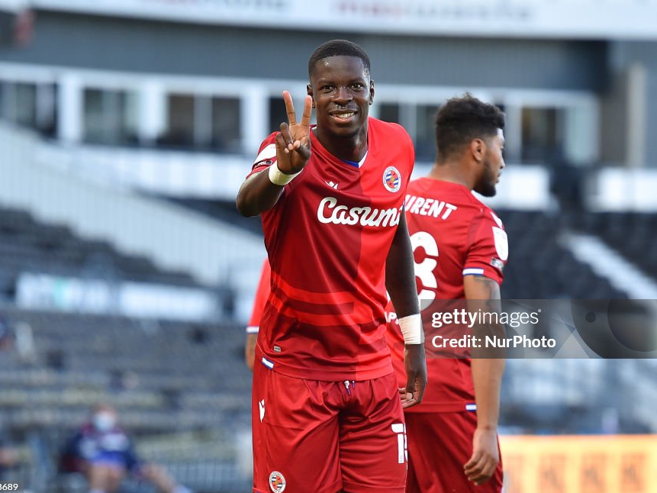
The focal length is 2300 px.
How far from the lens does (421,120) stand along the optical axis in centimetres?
5601

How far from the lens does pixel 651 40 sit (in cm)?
5563

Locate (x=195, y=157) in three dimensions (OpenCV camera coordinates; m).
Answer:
(-2.92, -1.96, 50.67)

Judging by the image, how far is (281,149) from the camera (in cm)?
701

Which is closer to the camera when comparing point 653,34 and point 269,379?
point 269,379

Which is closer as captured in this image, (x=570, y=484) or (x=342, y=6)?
(x=570, y=484)

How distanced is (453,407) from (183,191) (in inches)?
1586

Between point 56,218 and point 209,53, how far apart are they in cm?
1107

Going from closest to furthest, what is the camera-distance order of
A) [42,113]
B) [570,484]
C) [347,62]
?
[347,62] < [570,484] < [42,113]

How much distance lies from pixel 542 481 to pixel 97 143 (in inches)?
1177

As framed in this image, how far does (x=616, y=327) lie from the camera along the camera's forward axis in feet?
36.4

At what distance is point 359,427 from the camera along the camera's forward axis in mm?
8032

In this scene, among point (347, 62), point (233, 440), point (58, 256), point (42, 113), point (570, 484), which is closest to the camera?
point (347, 62)

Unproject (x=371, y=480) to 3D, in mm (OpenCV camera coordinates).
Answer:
(147, 806, 7942)

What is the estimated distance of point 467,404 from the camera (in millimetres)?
10036

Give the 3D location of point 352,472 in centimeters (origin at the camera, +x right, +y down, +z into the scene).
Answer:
(8, 78, 795)

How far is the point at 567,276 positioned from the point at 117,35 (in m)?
13.2

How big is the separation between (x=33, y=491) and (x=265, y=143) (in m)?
14.4

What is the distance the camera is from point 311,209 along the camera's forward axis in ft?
25.5

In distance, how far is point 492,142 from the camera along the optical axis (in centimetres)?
1041

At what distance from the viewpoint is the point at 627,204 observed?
52.9 meters

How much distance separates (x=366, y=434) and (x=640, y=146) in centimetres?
4823

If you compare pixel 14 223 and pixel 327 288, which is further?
pixel 14 223
